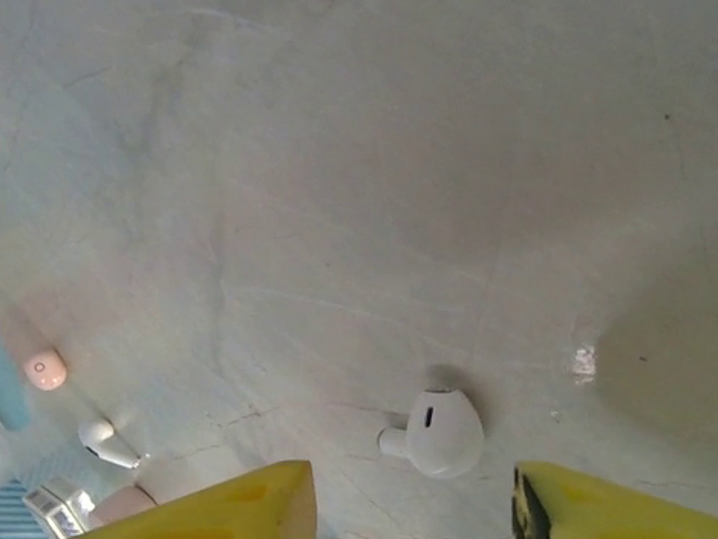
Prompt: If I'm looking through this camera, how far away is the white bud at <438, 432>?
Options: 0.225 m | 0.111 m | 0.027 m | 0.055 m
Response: 0.111 m

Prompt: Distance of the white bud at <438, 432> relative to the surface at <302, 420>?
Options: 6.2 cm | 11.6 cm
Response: 6.2 cm

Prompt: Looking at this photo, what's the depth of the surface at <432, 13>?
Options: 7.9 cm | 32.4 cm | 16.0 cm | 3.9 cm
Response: 7.9 cm

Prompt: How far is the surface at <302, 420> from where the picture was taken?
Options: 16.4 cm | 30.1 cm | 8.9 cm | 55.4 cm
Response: 16.4 cm

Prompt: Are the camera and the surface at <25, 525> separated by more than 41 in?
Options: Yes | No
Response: No

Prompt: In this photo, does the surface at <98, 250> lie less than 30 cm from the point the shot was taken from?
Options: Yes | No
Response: Yes

